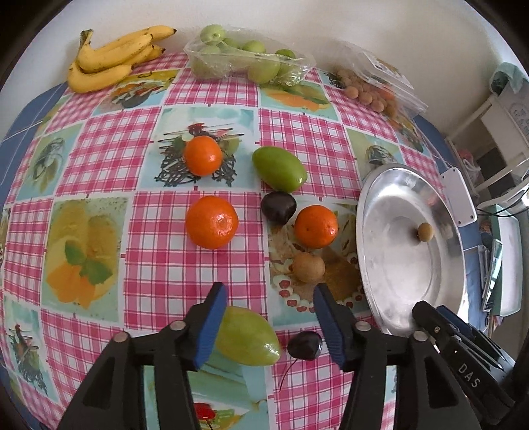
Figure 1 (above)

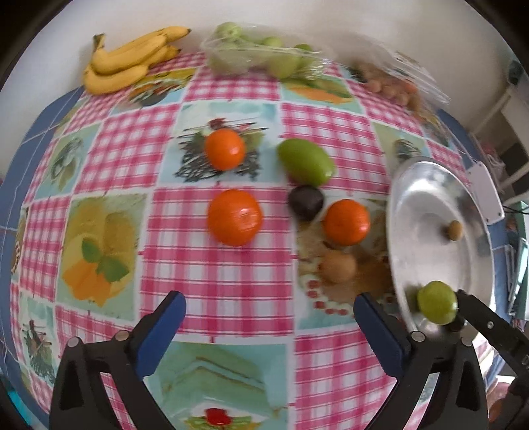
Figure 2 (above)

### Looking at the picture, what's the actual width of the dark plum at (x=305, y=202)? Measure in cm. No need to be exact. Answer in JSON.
{"answer_cm": 3}

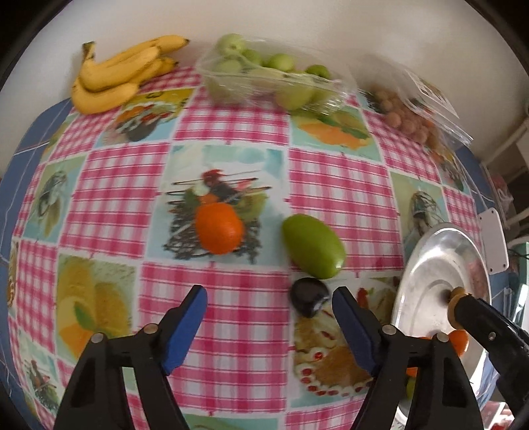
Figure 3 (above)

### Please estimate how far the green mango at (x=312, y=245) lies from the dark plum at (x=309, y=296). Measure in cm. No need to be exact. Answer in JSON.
{"answer_cm": 4}

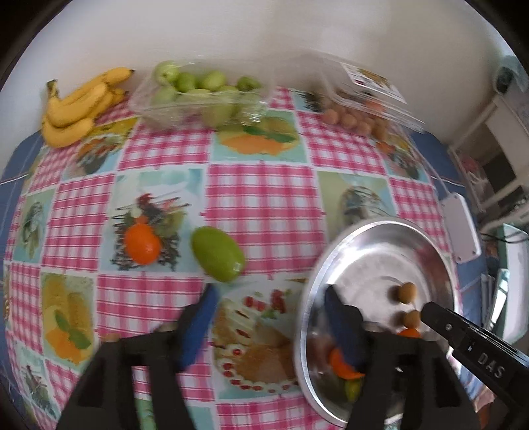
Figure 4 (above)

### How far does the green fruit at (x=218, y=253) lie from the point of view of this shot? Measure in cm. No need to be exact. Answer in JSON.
{"answer_cm": 16}

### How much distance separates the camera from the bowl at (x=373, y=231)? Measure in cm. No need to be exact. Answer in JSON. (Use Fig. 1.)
{"answer_cm": 21}

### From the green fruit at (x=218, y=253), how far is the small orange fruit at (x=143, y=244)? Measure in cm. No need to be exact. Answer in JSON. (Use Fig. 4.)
{"answer_cm": 7}

